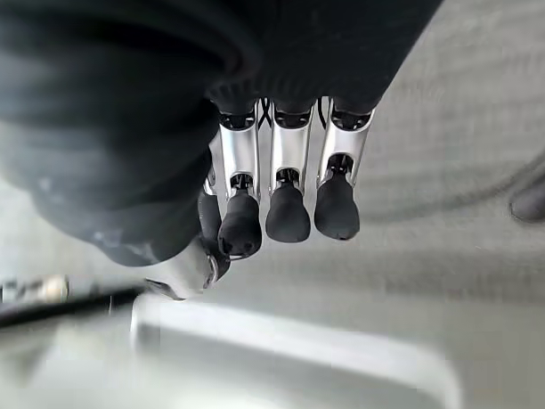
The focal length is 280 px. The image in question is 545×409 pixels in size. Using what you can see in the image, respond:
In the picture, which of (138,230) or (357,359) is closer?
(138,230)

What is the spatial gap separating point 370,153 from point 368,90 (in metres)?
0.520

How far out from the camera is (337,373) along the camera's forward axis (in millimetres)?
596

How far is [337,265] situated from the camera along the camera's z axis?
602 mm

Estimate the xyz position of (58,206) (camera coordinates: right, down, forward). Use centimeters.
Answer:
(-3.8, 0.0, 4.9)

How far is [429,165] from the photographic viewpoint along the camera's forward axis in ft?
1.735

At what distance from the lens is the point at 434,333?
1.719ft

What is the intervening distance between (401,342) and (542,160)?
0.392 m

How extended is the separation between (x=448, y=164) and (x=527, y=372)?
1.223ft

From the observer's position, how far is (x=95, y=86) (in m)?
0.039

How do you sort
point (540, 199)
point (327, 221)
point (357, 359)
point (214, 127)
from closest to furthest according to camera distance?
1. point (214, 127)
2. point (327, 221)
3. point (540, 199)
4. point (357, 359)

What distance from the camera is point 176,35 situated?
0.044m

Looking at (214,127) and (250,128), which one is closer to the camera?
(214,127)

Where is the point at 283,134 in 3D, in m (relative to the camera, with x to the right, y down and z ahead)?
(0.005, -0.032, 0.133)

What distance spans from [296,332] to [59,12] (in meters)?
0.693

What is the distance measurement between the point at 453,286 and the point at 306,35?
0.579 meters

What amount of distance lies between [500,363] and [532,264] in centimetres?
17.8

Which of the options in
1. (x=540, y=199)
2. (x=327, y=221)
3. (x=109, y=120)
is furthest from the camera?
(x=540, y=199)

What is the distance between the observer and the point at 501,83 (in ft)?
1.590

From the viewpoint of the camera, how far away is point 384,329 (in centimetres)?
56.1

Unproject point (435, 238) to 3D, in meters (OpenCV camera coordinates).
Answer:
(0.298, 0.063, 0.525)

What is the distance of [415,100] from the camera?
540 millimetres

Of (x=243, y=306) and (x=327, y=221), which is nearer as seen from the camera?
(x=327, y=221)
